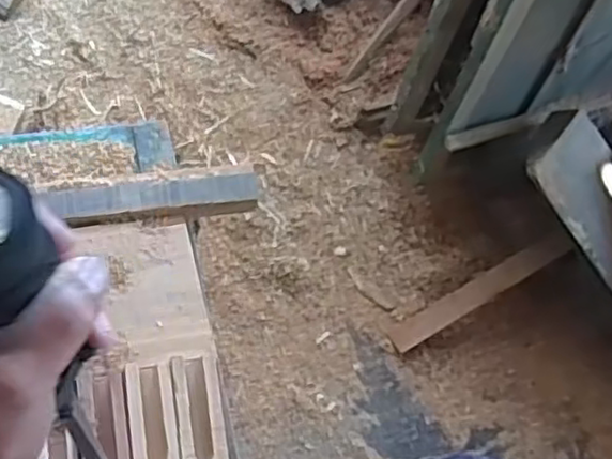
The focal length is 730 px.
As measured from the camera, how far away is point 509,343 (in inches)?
46.54

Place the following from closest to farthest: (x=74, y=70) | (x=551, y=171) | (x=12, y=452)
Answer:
(x=12, y=452) → (x=551, y=171) → (x=74, y=70)

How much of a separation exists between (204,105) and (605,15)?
542mm

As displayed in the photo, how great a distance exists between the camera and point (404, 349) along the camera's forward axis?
1125 mm

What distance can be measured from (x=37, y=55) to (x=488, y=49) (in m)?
0.665

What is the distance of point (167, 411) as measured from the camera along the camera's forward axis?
0.472 m

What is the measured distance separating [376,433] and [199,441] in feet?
2.067

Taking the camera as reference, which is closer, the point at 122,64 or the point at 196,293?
the point at 196,293

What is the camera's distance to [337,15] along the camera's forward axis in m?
1.219

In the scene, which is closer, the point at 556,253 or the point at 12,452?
the point at 12,452

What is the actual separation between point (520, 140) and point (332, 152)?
270 millimetres

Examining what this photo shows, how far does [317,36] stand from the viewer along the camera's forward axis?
4.008 feet

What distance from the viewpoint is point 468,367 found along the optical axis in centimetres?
114.8

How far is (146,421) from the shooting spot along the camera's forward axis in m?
0.472

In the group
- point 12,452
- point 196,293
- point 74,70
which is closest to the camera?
point 12,452

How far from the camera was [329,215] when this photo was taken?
3.808 feet

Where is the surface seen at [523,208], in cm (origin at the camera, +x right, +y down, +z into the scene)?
(29.4, -3.2, 114.4)

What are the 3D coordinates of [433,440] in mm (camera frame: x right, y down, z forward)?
(164, 289, 1090)

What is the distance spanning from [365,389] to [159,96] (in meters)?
0.539

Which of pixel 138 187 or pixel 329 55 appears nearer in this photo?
pixel 138 187

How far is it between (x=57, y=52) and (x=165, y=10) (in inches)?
7.99

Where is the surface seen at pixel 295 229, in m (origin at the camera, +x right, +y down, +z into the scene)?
(-0.021, -0.001, 1.135)

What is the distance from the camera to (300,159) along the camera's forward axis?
1177 mm
